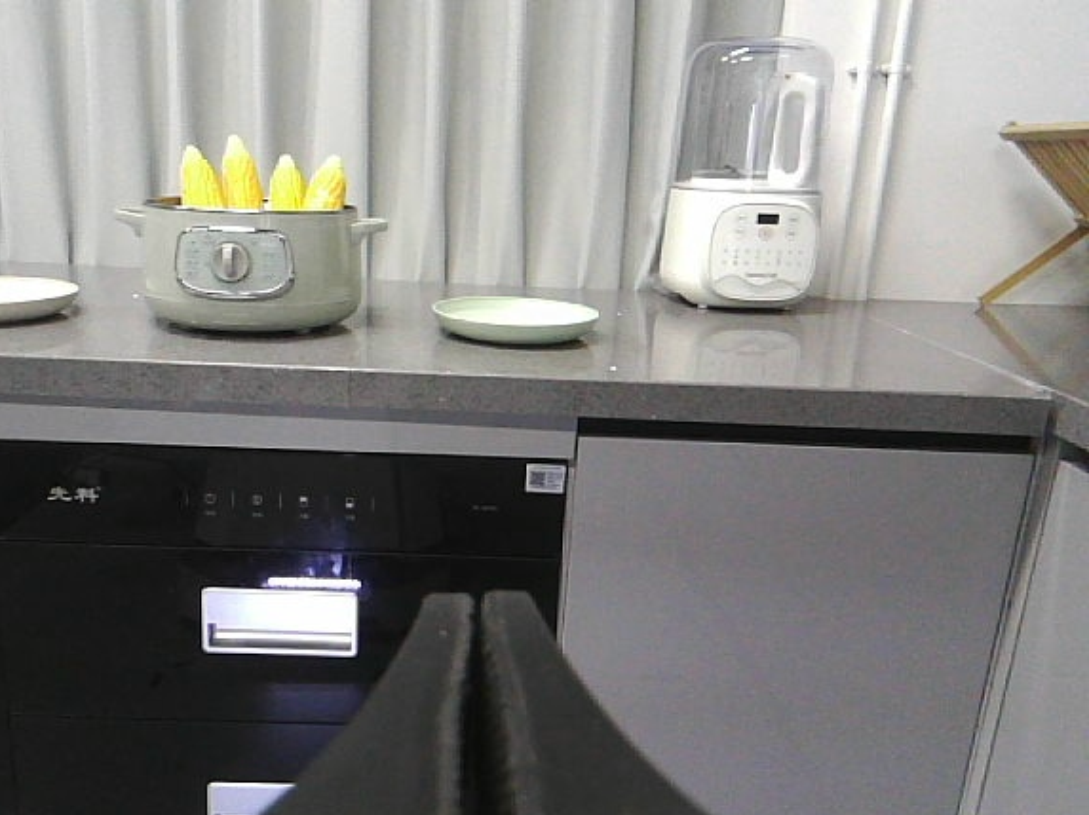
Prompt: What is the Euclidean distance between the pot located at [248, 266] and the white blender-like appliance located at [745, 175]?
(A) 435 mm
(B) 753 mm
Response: B

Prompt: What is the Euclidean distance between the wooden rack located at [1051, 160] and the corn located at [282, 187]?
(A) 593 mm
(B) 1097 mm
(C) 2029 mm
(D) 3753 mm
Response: B

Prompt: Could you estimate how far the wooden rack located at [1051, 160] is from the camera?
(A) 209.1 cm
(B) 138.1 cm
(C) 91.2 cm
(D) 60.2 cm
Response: B

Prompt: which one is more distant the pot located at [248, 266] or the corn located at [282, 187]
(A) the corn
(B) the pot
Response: A

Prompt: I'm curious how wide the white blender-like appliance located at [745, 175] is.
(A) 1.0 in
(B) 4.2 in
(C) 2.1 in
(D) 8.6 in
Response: D

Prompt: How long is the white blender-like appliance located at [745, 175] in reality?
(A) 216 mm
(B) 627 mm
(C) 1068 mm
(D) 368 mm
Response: D

